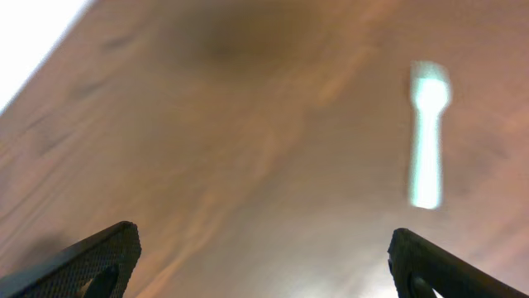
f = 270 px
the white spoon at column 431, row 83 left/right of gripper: right
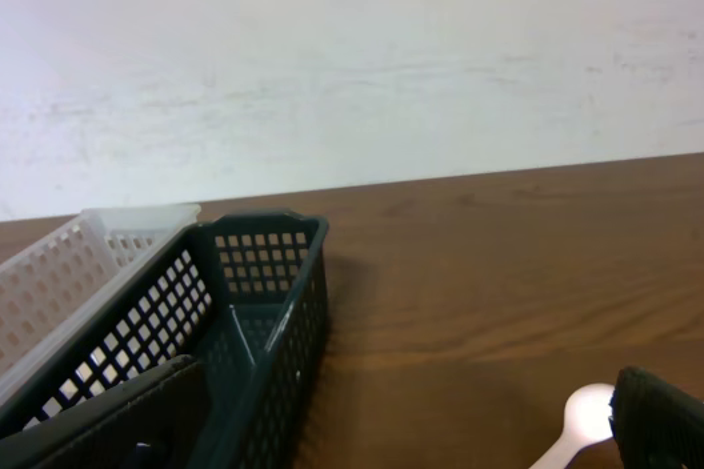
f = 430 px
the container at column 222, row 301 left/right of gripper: left
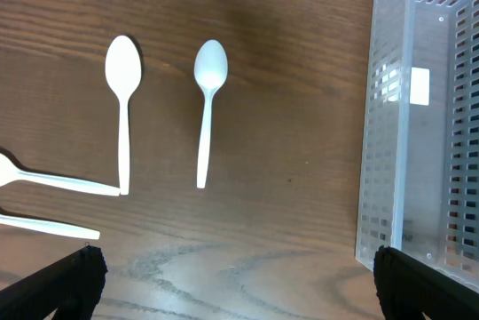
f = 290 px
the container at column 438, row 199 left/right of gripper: right
